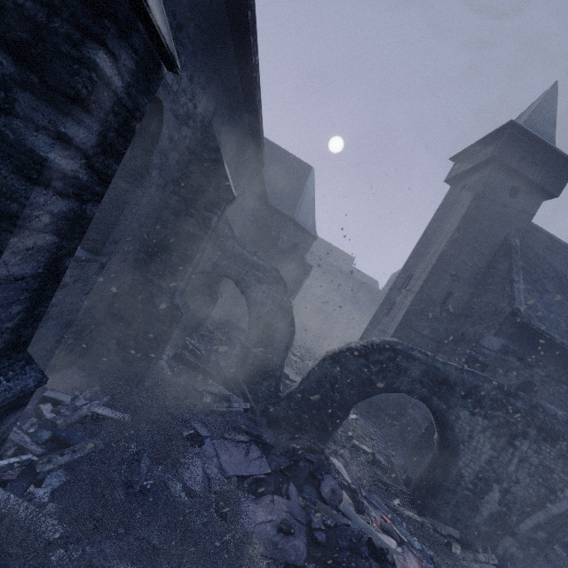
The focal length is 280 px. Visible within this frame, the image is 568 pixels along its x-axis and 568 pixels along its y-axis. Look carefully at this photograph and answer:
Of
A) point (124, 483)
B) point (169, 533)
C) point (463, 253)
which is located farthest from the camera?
point (463, 253)

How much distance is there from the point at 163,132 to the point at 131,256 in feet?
8.49

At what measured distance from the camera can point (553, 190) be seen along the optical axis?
44.4ft

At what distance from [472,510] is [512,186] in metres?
13.7

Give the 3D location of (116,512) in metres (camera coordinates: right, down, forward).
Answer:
(-2.05, 2.81, 3.49)

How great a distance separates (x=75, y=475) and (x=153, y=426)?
1583 millimetres

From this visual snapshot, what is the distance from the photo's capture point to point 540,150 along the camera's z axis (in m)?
13.4

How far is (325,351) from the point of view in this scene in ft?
77.6

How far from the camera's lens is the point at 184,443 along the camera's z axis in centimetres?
520

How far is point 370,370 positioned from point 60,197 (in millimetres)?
7356

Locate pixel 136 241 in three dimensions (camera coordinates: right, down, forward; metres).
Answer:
(-3.01, -0.86, 5.78)

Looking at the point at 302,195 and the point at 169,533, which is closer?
the point at 169,533

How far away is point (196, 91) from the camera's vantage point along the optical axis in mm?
4945

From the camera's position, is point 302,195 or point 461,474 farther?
point 302,195

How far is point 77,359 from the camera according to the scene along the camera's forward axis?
614cm

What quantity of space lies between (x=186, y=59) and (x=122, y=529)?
6539 millimetres

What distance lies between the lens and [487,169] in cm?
1376

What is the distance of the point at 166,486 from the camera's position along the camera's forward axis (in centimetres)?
450

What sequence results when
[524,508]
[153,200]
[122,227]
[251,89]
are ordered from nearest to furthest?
[122,227] < [153,200] < [251,89] < [524,508]

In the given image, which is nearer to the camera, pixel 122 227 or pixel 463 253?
pixel 122 227

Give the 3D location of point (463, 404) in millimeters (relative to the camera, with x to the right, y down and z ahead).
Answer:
(4702, 3146, 7430)

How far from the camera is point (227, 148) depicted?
7.56 m

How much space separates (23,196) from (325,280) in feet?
118
